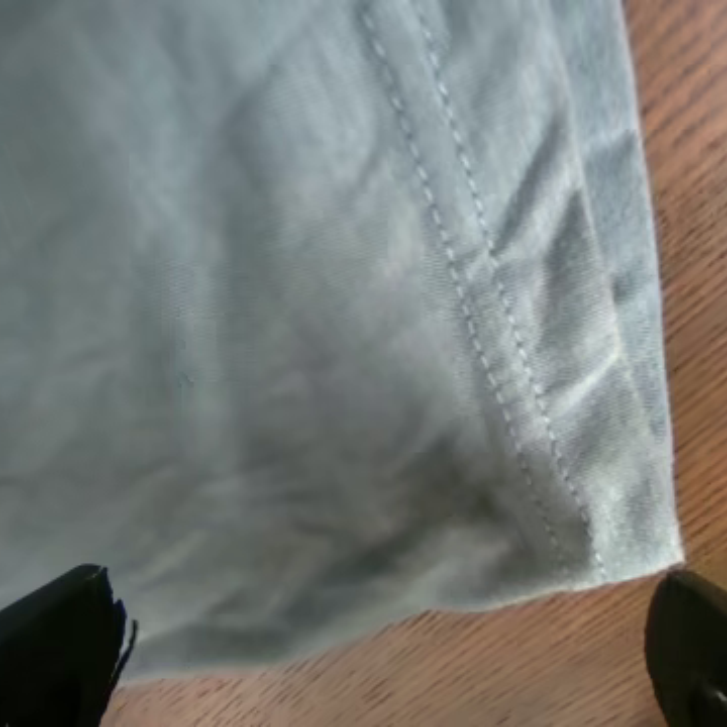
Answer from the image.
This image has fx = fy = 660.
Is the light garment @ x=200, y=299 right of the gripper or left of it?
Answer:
left
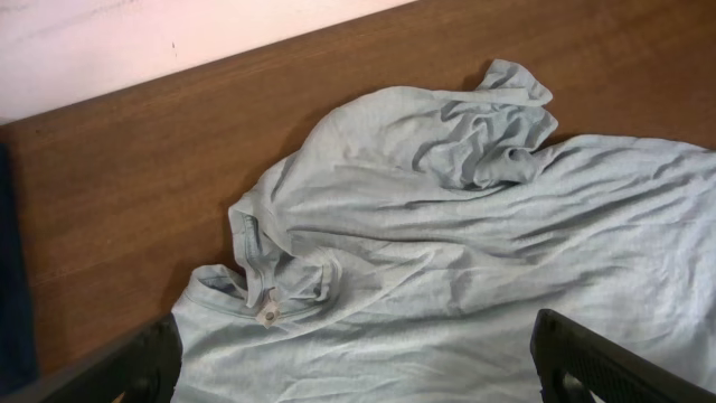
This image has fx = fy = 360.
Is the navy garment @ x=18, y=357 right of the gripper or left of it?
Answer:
left
